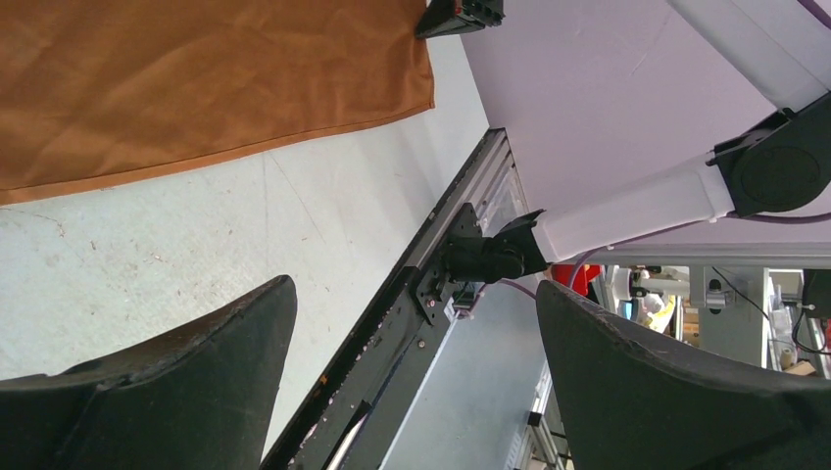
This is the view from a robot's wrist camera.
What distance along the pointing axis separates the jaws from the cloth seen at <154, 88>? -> approximately 18.5 centimeters
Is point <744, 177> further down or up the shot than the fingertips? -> up
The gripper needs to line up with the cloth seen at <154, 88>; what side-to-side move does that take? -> 18.2 centimeters to the left
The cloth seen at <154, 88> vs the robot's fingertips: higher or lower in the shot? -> higher
